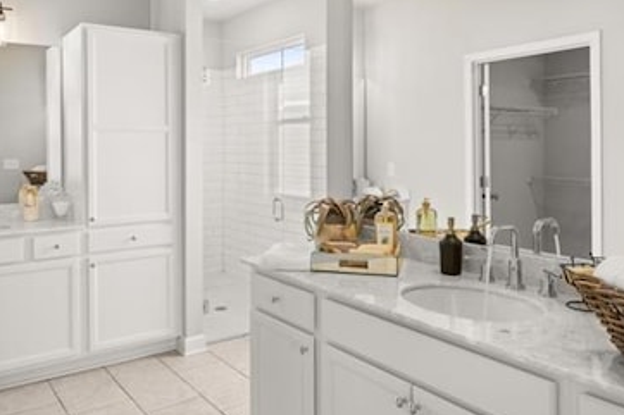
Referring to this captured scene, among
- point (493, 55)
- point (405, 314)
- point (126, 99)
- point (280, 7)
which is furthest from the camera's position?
point (280, 7)

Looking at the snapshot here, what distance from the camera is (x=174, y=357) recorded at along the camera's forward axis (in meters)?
3.90

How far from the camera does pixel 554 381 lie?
1316mm

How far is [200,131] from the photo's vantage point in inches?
155

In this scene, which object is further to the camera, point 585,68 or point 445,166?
point 445,166

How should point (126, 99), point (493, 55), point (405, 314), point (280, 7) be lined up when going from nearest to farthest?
1. point (405, 314)
2. point (493, 55)
3. point (126, 99)
4. point (280, 7)

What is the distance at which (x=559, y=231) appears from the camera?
6.24 ft

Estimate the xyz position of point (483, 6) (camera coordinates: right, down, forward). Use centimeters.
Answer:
(62, -73, 206)

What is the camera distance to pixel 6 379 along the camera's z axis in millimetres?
3380

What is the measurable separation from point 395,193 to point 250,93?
3374 millimetres

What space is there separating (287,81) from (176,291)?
2148 mm

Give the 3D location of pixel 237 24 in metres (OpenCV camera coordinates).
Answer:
(-0.78, -1.89, 5.80)

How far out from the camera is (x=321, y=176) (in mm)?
4836

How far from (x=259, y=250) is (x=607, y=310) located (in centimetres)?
450

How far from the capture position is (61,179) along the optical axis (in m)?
3.79

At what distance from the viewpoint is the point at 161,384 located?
11.3ft

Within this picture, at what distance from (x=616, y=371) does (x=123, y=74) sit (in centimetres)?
318

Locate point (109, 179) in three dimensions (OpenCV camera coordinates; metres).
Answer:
(-1.28, -0.18, 3.60)

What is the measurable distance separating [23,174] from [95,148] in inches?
23.8

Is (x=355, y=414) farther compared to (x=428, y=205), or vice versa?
(x=428, y=205)

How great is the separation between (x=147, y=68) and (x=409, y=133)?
6.72 ft

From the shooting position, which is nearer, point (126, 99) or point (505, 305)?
point (505, 305)

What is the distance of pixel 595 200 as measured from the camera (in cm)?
180
